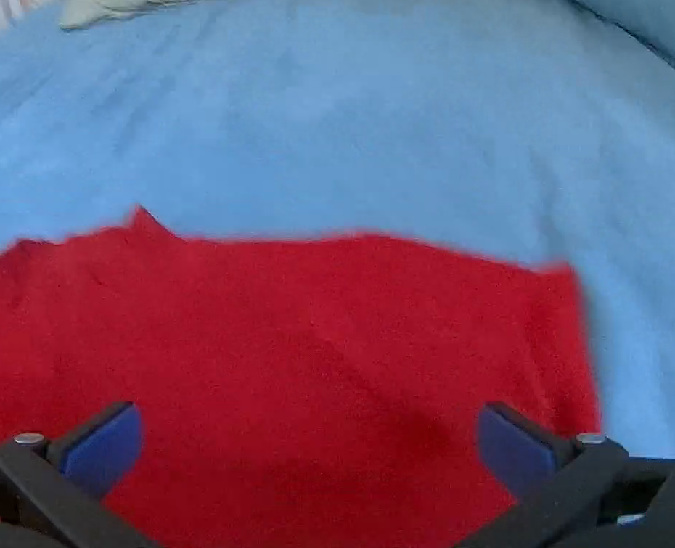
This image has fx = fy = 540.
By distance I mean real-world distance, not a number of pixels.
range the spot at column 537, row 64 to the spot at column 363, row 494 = 37 centimetres
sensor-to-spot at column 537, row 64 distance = 39 centimetres
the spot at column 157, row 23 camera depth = 78 centimetres
